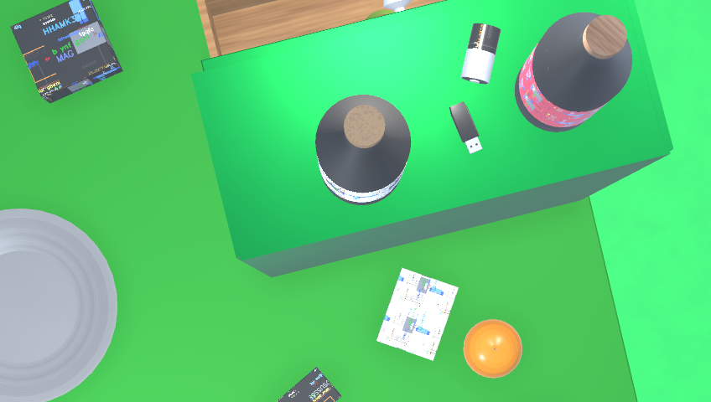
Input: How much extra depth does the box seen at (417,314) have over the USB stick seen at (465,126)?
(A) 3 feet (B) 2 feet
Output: (B)
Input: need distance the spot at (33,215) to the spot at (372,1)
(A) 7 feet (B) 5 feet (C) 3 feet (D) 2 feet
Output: (D)
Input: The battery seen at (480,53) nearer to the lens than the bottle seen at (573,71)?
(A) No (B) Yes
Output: (A)
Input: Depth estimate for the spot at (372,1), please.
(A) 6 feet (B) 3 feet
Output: (A)
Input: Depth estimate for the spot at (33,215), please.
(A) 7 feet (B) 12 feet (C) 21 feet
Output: (A)
